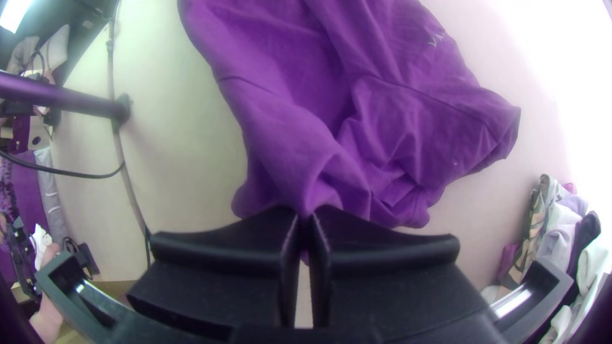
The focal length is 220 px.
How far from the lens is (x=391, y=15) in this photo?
19.8cm

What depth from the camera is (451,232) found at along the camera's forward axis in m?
0.205

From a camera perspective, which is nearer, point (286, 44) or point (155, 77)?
point (286, 44)

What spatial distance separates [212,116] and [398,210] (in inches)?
8.35

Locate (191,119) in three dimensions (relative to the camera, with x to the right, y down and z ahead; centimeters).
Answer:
(-13.6, -3.1, 23.3)

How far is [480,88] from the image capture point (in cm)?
17.2

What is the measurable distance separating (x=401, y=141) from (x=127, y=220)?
0.380 m

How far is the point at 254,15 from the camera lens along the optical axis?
199 millimetres

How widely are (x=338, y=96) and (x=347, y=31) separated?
0.071 meters

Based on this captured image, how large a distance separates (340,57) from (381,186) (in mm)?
123

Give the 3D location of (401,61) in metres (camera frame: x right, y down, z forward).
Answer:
(0.091, -0.081, 0.185)

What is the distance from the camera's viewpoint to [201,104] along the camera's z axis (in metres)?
0.232

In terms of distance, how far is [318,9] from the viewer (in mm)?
198

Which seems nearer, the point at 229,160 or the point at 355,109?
the point at 355,109

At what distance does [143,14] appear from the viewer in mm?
251

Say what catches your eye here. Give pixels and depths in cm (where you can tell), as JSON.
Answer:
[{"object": "table", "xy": [173, 165], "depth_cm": 23.3}, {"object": "thin black cable", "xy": [77, 174]}]

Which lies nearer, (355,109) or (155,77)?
(355,109)

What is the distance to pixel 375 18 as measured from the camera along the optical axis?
0.643ft
